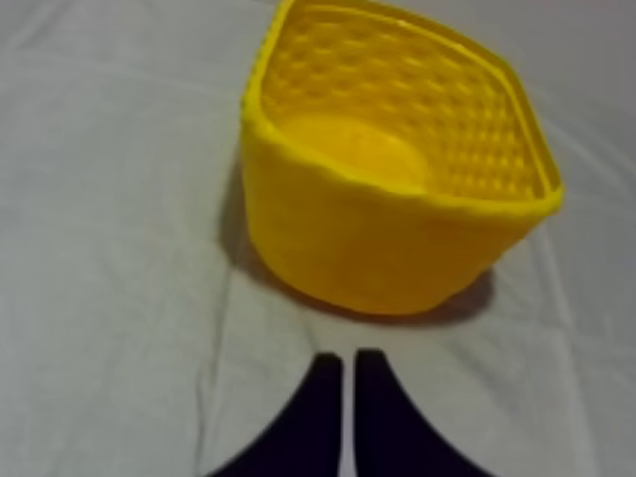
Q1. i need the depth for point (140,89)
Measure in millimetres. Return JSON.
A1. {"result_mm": 439}

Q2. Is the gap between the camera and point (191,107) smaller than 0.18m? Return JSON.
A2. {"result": false}

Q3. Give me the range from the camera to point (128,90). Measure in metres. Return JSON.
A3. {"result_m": 0.433}

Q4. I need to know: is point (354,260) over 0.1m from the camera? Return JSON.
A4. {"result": true}

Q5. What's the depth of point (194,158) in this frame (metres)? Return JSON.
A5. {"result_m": 0.396}

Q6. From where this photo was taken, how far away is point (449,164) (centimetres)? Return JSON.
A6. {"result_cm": 42.6}

